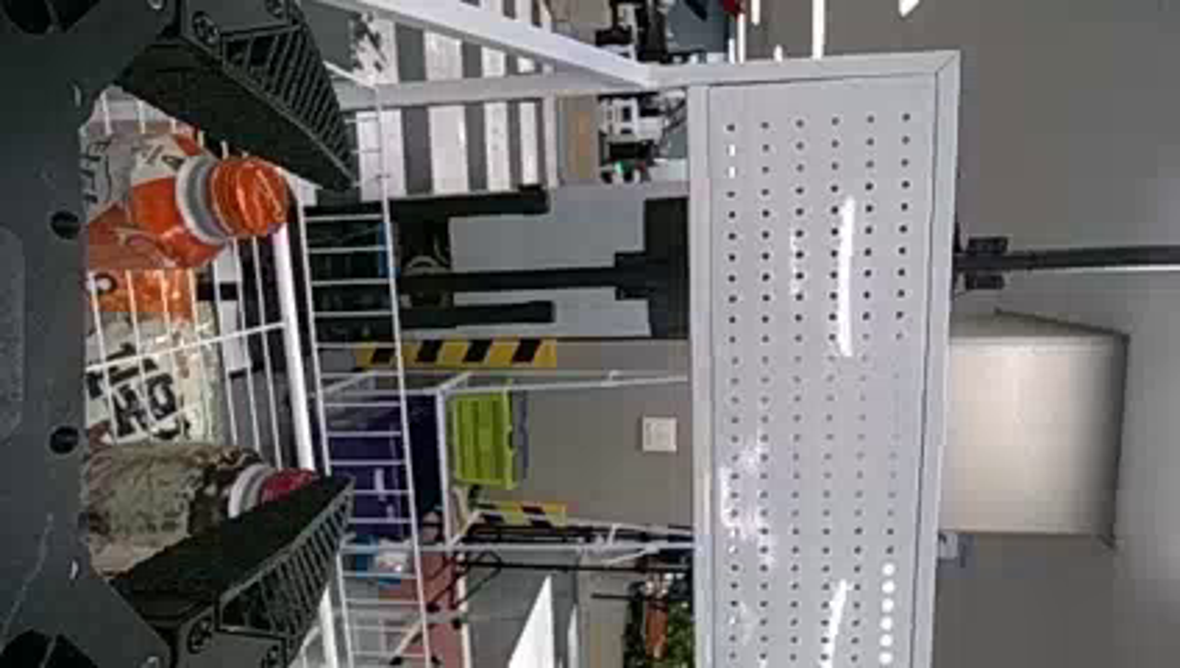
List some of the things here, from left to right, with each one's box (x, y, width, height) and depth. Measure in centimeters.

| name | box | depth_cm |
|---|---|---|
| orange bottle | [81, 134, 206, 136] | 26.4 |
| bottle with red cap | [83, 440, 234, 133] | 29.7 |
| green plastic crate | [448, 392, 78, 98] | 193.3 |
| white perforated metal panel | [693, 75, 262, 593] | 44.8 |

